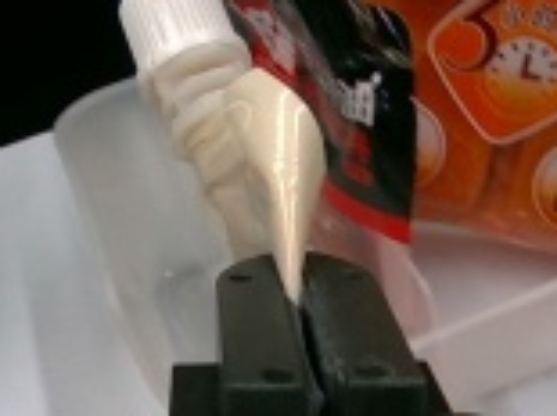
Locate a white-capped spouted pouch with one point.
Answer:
[238, 105]

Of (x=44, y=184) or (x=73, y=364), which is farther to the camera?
(x=44, y=184)

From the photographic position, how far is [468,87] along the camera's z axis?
285 mm

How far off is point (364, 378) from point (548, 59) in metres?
0.224

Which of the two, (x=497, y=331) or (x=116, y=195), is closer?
(x=497, y=331)

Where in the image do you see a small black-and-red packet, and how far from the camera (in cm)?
(346, 87), 20.8 cm

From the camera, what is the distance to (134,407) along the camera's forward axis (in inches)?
11.63

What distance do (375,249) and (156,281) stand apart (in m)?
0.141

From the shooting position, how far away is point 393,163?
0.693ft

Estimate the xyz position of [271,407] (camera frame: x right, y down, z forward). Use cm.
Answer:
(-0.1, 1.9, 7.4)

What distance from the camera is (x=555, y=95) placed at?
27.5 centimetres

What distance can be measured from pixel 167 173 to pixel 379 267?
12.6 cm

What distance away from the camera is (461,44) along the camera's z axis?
282 mm

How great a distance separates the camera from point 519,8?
0.272m

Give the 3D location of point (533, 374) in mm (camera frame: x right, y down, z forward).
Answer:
(88, 59, 275)

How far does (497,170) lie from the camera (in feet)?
0.955

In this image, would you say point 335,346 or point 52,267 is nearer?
point 335,346

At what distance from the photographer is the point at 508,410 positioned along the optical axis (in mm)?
266

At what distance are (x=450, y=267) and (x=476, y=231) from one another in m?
0.023
